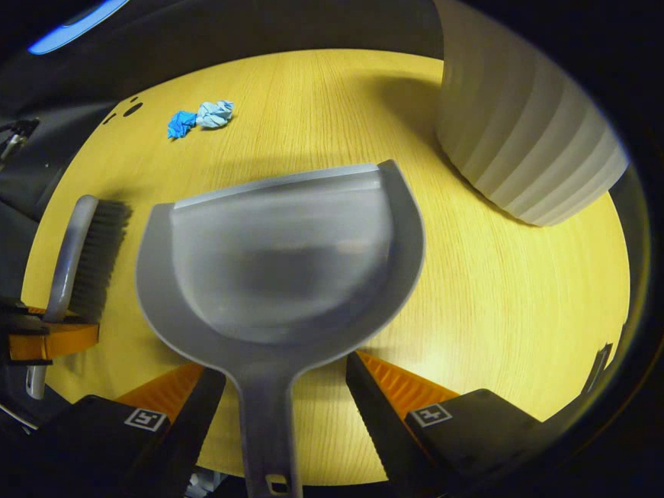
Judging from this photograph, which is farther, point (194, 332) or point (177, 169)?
point (177, 169)

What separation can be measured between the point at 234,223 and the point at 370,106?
9.08 inches

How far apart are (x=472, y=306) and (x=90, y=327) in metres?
0.35

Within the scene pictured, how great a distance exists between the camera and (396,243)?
6.84 inches

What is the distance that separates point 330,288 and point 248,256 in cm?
6.7

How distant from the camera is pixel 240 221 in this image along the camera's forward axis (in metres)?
0.18

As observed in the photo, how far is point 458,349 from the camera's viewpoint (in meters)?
0.15

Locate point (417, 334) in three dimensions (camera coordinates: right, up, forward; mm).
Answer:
(64, -67, 158)

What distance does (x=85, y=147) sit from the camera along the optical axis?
0.906ft

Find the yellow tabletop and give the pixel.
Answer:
(513, 293)

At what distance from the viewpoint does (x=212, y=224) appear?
18.1 cm

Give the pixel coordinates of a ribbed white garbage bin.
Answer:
(521, 142)

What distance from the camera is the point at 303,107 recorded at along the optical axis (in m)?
0.25

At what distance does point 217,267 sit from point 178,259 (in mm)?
37

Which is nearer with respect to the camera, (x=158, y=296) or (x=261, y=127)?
(x=158, y=296)

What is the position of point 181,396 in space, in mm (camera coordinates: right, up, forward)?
(-66, -80, 79)

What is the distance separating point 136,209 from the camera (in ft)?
0.69

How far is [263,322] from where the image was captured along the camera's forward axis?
156 millimetres

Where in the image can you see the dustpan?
[280, 256]
